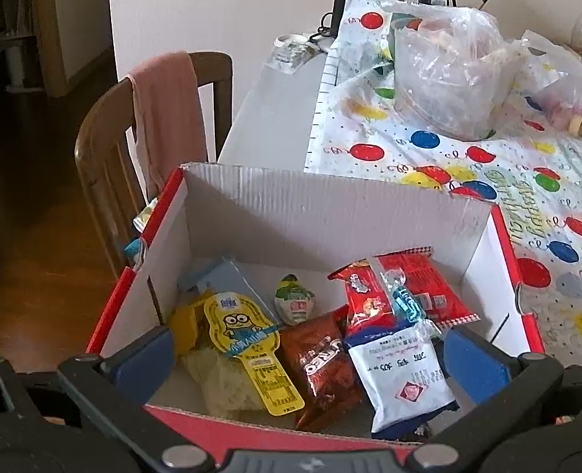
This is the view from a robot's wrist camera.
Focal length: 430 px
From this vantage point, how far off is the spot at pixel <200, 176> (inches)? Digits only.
14.2
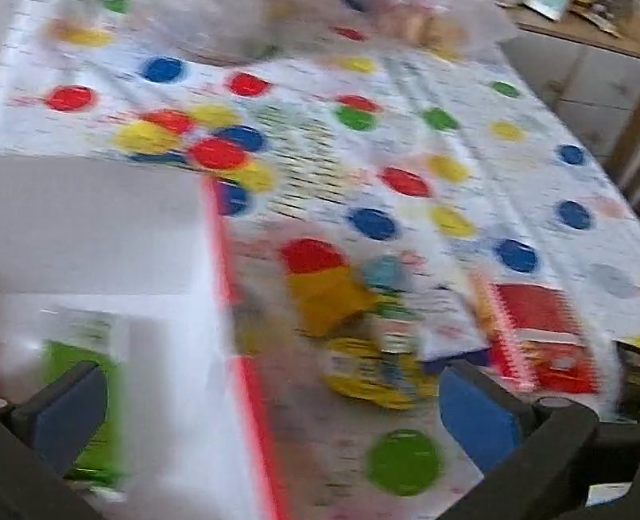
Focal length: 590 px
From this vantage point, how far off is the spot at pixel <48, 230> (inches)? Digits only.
12.7
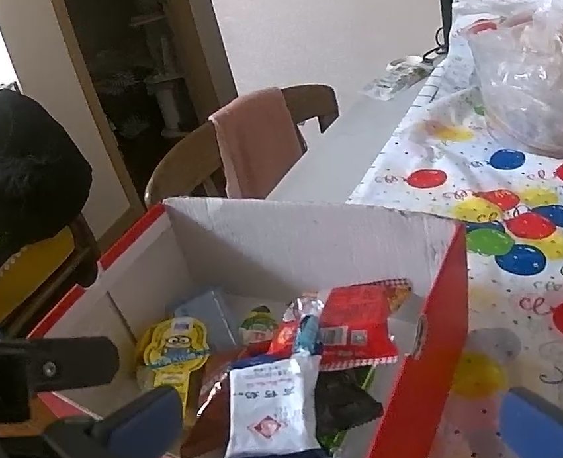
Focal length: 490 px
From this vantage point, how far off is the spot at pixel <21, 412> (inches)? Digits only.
4.7
